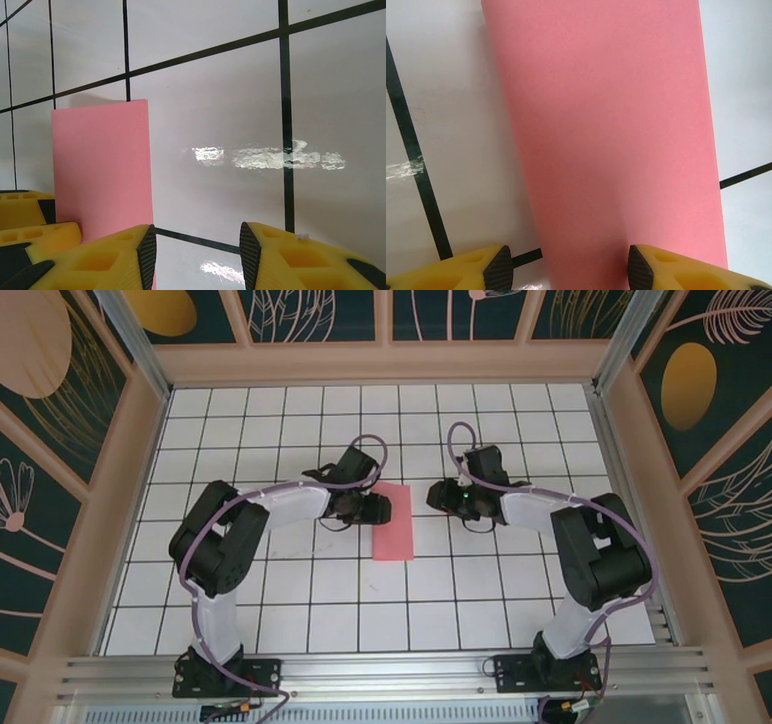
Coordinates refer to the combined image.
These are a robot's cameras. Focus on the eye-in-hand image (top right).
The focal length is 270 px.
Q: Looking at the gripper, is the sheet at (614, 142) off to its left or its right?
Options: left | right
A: right
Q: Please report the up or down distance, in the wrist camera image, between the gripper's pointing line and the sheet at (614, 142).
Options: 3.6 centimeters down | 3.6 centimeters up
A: 3.6 centimeters up
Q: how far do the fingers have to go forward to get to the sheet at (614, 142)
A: 1.6 centimeters.
